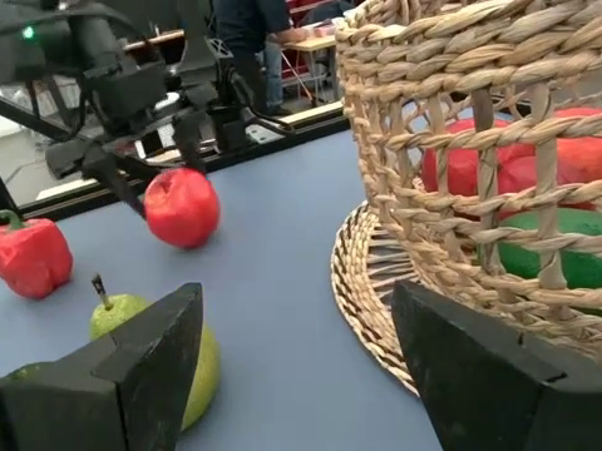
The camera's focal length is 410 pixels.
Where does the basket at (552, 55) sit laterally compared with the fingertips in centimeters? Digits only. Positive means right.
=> 8.8
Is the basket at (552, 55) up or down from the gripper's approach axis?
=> up
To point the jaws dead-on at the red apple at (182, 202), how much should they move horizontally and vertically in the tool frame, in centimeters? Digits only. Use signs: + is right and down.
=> (-8.3, 5.7)
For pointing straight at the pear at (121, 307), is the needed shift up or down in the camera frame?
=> down
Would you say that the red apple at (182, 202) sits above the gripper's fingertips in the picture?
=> yes
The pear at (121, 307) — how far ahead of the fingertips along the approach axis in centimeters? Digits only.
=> 8.7
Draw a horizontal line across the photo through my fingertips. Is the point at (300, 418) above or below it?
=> below
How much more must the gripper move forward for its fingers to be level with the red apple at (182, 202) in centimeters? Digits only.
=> 27.4
